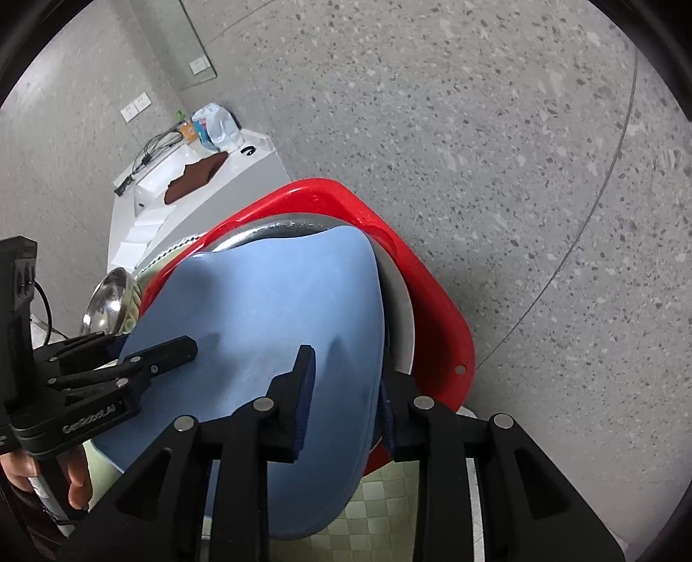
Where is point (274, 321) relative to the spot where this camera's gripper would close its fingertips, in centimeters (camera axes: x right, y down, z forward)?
(-4.0, -1.7, 2.1)

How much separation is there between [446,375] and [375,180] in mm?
363

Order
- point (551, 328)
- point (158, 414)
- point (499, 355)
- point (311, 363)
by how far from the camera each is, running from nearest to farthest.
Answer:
point (311, 363), point (158, 414), point (551, 328), point (499, 355)

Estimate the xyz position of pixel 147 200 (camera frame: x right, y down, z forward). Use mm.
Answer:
(-748, -338, 786)

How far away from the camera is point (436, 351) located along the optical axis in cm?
13.9

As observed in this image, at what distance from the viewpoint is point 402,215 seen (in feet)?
1.412

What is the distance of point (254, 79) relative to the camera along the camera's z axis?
0.414 metres

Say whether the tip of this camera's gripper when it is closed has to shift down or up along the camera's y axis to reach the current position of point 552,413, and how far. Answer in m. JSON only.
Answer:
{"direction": "down", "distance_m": 0.248}

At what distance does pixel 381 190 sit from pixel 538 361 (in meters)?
0.412

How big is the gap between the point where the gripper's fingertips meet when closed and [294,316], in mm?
38

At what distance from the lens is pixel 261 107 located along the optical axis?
500 millimetres

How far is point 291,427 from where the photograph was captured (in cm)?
6.5

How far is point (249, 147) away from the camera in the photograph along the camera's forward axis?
2.157 feet

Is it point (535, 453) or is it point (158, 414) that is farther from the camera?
point (158, 414)

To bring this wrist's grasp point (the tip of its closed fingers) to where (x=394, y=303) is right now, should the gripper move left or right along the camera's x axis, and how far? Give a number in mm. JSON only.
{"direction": "right", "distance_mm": 25}

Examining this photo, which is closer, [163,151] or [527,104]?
[527,104]

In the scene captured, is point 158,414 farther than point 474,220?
No

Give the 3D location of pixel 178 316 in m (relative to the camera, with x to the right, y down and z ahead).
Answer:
(-0.113, 0.020, 0.160)

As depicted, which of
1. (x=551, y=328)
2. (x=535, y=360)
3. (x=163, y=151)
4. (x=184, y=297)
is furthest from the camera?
(x=163, y=151)

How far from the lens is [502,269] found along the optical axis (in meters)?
0.315

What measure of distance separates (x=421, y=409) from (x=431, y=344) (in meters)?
0.078

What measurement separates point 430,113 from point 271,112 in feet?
1.350

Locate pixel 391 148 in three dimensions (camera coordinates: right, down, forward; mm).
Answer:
(70, -191, 325)

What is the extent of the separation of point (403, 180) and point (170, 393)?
0.375m

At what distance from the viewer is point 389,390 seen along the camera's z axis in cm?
8.2

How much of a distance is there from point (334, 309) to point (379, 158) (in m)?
0.311

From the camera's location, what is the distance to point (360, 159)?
0.401 metres
